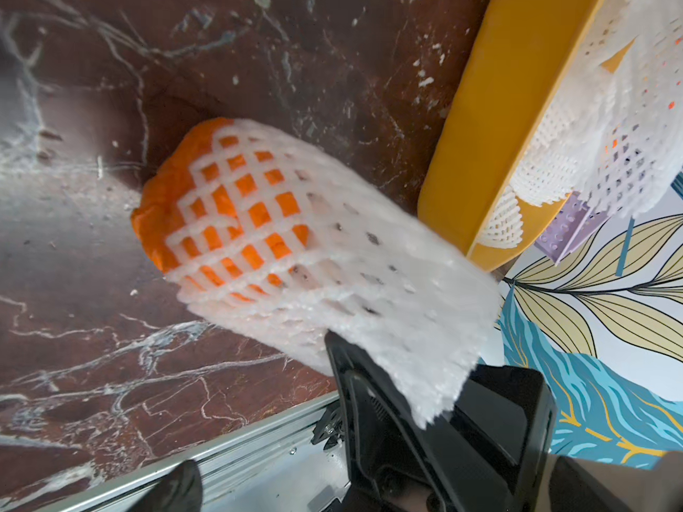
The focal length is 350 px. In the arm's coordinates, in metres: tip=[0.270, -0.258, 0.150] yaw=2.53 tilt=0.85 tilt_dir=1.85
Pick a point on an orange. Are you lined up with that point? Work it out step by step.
Orange: at (166, 198)
Going straight down, the gripper lands at: (262, 320)
Gap right in the picture ≈ -0.004 m
Gap up in the picture ≈ 0.024 m
Picture right, in the arm's axes = (cos(yaw), sin(yaw)) = (cos(2.53), sin(2.53)) = (-0.819, 0.574)
Picture up, in the arm's axes = (-sin(yaw), cos(yaw)) = (-0.574, -0.819)
Move = gap right * picture right + gap up * picture up = -0.004 * (-0.819, 0.574) + 0.024 * (-0.574, -0.819) = (-0.011, -0.022) m
New position = tip + move = (0.270, -0.258) + (-0.011, -0.022) = (0.259, -0.280) m
Distance to move = sqrt((-0.011)^2 + (-0.022)^2) = 0.025 m
Lined up (within 0.02 m)? 0.025 >= 0.02, so no
